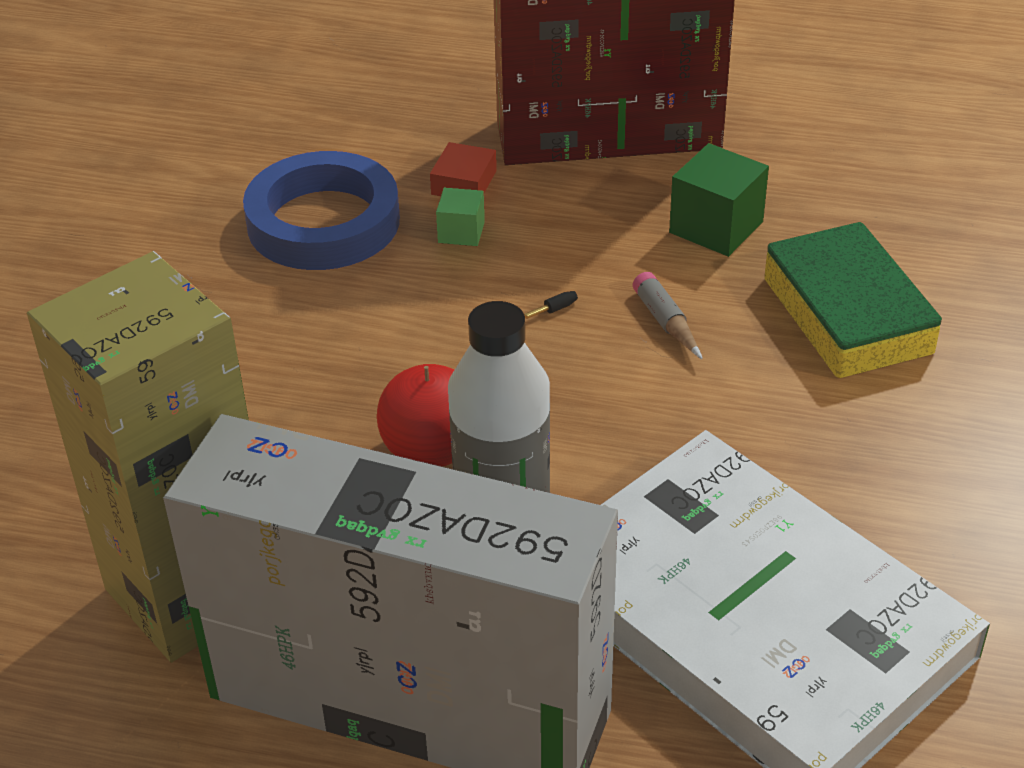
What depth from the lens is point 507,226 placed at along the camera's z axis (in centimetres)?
118.7

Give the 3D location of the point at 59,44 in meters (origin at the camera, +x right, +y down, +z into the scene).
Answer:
(-0.376, -0.282, 1.380)

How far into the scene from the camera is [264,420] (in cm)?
104.4

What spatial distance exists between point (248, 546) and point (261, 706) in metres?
0.130

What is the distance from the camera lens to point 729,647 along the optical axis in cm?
86.9

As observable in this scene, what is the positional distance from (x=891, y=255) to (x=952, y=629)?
0.356 metres

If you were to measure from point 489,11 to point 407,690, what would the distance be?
751 millimetres

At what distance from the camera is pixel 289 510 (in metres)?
0.773

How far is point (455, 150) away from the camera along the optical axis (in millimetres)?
1224

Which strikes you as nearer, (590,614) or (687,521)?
(590,614)

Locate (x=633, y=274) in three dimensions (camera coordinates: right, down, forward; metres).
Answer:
(0.084, -0.075, 1.144)

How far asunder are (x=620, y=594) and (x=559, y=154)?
1.462ft

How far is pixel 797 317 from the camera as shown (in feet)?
3.598

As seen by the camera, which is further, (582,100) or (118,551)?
(582,100)

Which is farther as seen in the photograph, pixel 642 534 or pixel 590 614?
pixel 642 534

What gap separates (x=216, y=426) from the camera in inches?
32.09

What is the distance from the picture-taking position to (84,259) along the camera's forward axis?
116.8 centimetres
